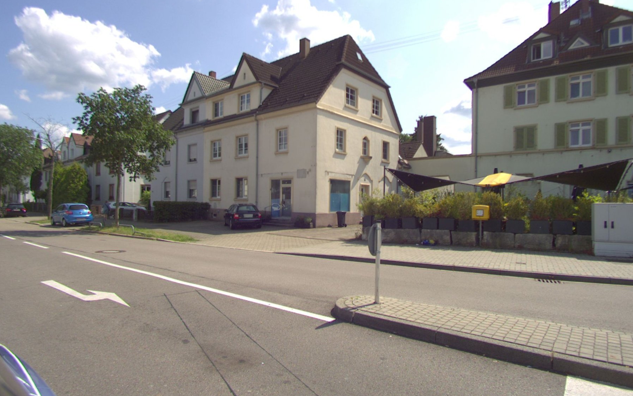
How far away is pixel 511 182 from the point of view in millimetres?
13701

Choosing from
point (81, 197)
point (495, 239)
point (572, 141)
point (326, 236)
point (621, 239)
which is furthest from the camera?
point (81, 197)

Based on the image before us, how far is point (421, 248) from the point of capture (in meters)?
12.2

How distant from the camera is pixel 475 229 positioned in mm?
12234

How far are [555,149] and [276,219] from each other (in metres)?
18.9

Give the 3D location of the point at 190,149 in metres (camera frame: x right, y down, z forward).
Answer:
(-10.82, -4.06, 29.84)

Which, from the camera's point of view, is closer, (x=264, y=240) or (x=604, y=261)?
(x=604, y=261)

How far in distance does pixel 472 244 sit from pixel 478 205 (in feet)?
4.29

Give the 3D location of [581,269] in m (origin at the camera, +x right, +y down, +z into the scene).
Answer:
(6.08, 1.60, 8.32)

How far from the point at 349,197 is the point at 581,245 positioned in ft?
45.0

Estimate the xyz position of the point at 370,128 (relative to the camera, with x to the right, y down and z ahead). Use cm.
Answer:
(381, -481, 2536)

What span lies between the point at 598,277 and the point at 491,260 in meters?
2.38

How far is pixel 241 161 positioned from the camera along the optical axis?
2509cm

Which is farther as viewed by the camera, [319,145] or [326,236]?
[319,145]

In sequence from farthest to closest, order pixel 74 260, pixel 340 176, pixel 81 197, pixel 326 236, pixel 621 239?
pixel 81 197 → pixel 340 176 → pixel 326 236 → pixel 621 239 → pixel 74 260

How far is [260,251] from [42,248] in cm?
744

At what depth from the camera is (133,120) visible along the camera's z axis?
60.1 ft

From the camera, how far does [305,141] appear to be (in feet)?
69.5

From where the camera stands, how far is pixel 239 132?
2527 centimetres

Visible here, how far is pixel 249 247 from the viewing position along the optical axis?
13.4m

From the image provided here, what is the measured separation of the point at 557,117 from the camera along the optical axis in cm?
2386

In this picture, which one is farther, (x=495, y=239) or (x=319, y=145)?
(x=319, y=145)

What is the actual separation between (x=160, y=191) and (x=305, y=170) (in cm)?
1816
